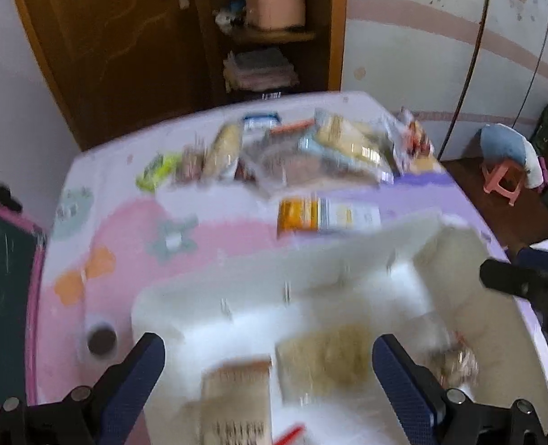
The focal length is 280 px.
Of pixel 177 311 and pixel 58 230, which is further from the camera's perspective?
pixel 58 230

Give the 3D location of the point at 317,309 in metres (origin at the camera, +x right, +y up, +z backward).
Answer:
(0.044, -0.086, -0.265)

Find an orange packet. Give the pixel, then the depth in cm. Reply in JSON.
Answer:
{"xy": [325, 215], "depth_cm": 32.0}

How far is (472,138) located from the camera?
134.2 cm

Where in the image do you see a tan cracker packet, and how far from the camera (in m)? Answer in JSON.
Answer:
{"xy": [237, 425], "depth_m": 0.185}

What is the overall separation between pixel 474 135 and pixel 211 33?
1.582 meters

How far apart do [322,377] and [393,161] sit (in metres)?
0.328

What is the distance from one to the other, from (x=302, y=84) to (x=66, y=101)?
49.17 inches

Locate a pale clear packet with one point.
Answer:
(325, 362)

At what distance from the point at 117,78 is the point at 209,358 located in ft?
4.951

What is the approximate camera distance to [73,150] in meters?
1.262

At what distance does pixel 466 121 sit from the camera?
1221mm

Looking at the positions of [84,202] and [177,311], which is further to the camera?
[84,202]

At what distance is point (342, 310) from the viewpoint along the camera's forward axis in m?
0.263

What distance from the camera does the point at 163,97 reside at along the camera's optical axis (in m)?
1.359

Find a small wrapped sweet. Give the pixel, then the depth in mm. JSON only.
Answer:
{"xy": [459, 362], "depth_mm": 191}

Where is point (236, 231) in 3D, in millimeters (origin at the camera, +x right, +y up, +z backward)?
(-45, -11, -333)

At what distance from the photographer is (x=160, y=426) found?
0.466 ft

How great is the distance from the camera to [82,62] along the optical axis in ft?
3.281

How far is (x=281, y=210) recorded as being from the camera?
1.127 feet

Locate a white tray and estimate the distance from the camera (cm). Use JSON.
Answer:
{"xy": [266, 281], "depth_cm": 23.6}
